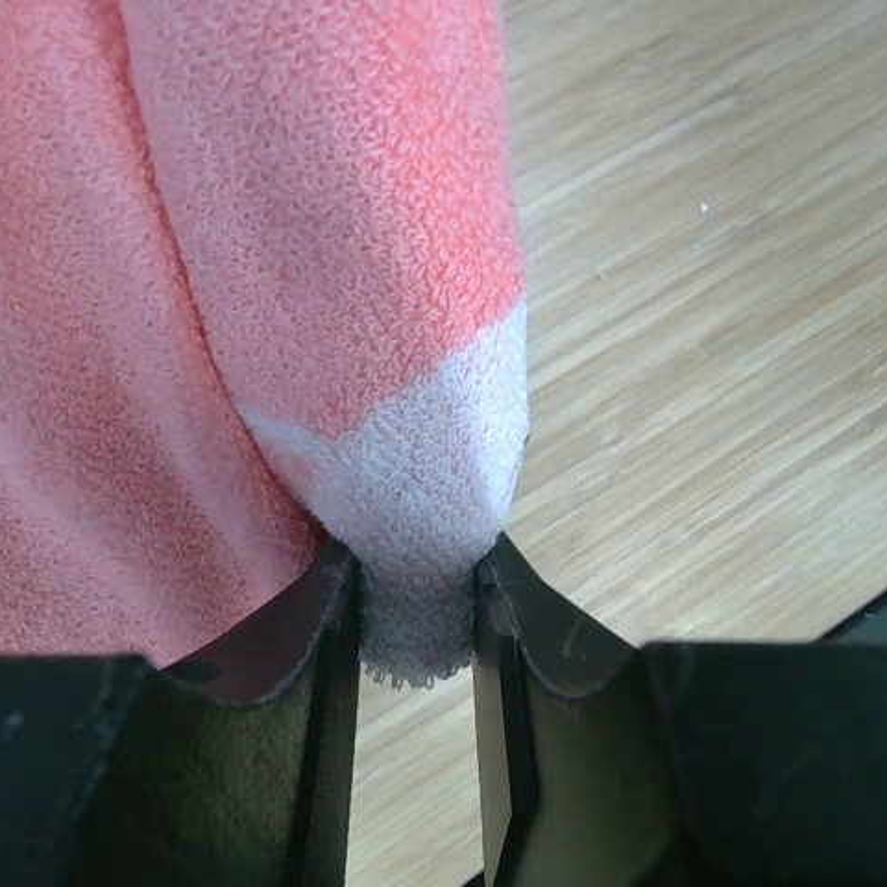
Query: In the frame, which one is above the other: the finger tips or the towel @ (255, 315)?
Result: the towel @ (255, 315)
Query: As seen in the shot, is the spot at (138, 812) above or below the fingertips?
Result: below
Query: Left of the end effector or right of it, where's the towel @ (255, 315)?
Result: left
